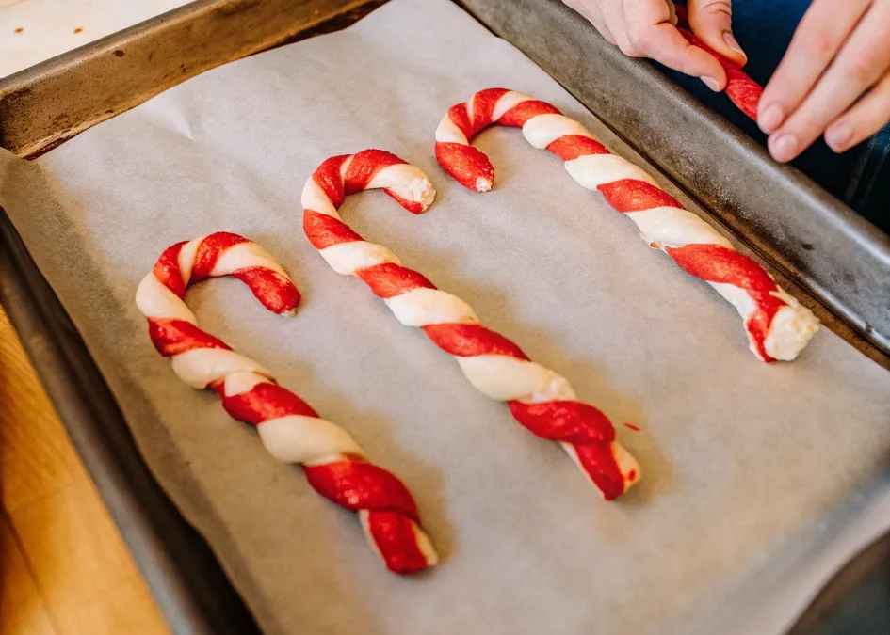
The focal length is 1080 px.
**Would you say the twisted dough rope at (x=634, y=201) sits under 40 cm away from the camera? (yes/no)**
no

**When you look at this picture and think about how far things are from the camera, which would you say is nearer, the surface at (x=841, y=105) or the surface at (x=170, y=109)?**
the surface at (x=841, y=105)

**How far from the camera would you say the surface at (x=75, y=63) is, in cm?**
51.4 cm

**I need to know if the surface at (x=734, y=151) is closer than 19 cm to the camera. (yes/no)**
no

